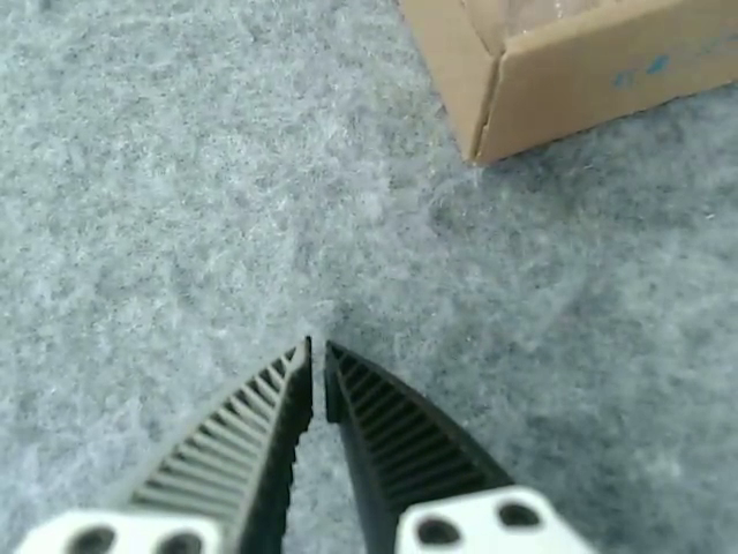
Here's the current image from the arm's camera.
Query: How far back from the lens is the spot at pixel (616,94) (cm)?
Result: approx. 14.6 centimeters
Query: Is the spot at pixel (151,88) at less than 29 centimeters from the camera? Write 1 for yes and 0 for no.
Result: 1
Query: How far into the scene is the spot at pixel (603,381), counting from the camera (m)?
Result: approx. 0.145 meters
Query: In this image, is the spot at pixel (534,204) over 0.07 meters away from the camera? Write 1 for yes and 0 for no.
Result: 1
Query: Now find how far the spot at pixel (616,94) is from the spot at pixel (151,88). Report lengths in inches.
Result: approx. 6.1 inches
